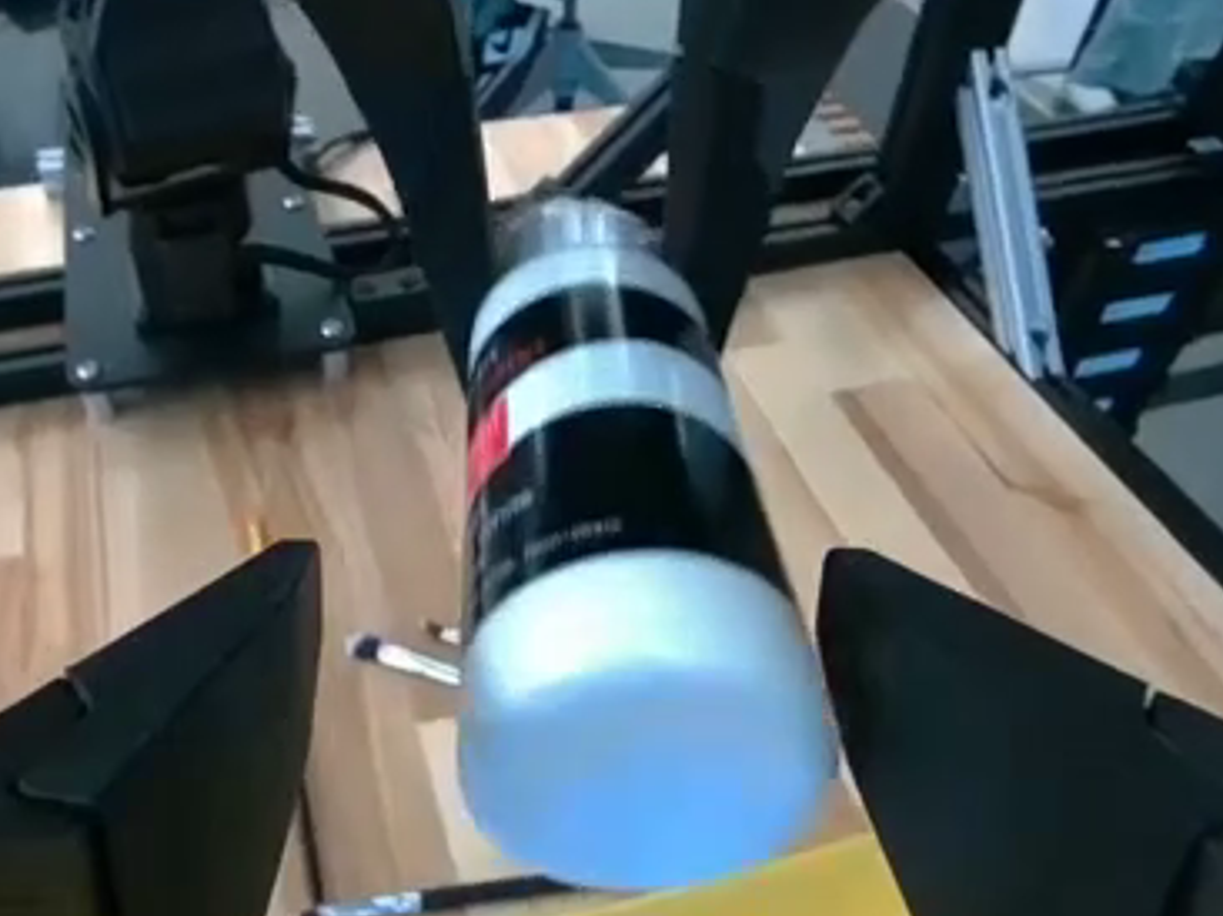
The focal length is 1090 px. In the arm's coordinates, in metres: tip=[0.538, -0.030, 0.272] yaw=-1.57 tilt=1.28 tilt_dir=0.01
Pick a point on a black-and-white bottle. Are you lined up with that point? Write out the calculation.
Black-and-white bottle: at (613, 553)
Where the gripper would land if it went straight down: (581, 618)
Gap right in the picture: about 0.002 m
Gap up in the picture: about -0.004 m
Picture right, in the arm's axes = (cos(yaw), sin(yaw)) = (cos(-1.57), sin(-1.57)) = (0.001, -1.000)
Picture up, in the arm's axes = (-sin(yaw), cos(yaw)) = (1.000, 0.001)
Move = gap right * picture right + gap up * picture up = 0.002 * (0.001, -1.000) + (-0.004) * (1.000, 0.001) = (-0.004, -0.002) m
New position = tip + move = (0.538, -0.030) + (-0.004, -0.002) = (0.534, -0.032) m
Distance to move = sqrt((-0.004)^2 + (-0.002)^2) = 0.004 m
Lined up (within 0.02 m)? 0.004 < 0.02, so yes
